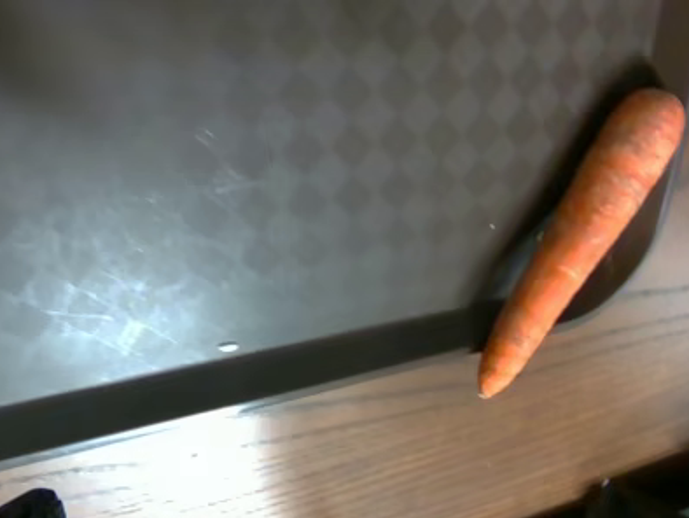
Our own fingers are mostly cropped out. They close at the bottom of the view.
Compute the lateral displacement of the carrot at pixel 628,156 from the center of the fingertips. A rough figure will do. Right 4 inches.
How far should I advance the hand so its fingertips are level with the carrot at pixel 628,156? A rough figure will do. 6 inches.
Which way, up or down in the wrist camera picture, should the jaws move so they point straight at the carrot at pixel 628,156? Up.
